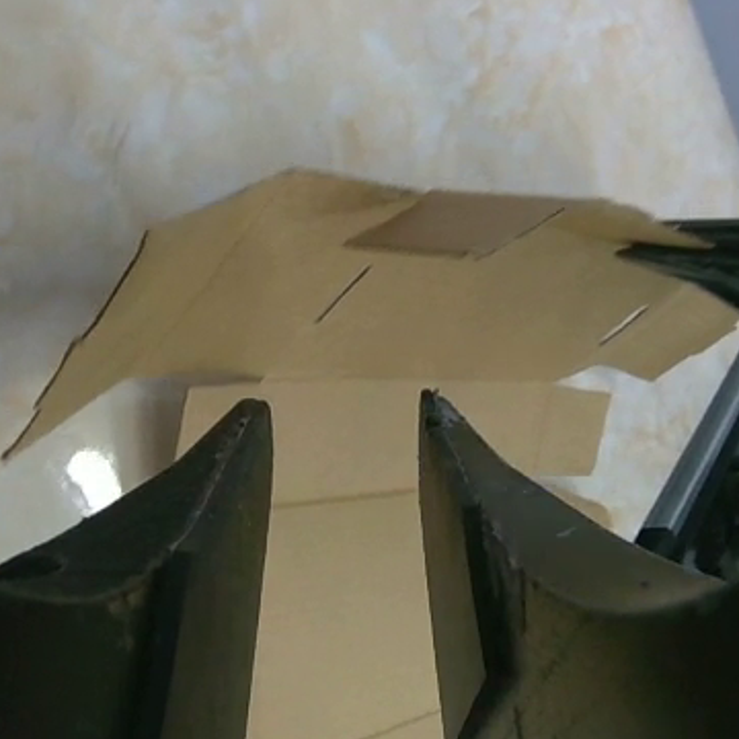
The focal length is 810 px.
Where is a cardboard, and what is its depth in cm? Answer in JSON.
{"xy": [347, 434], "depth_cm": 31.5}
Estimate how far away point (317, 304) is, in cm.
26.0
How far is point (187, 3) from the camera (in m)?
0.297
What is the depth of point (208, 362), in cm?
26.5
